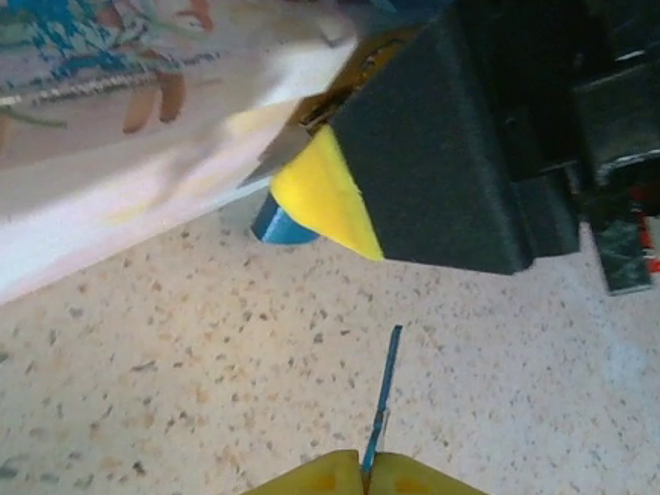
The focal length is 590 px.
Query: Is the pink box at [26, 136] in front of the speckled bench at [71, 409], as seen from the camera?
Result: yep
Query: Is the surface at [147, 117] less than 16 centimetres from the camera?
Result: yep
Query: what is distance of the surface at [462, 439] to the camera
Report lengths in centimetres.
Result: about 21.3 centimetres
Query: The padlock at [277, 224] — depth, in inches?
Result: about 7.5 inches
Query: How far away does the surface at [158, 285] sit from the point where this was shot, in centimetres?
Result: about 17.3 centimetres
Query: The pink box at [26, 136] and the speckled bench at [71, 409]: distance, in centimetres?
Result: about 8.2 centimetres
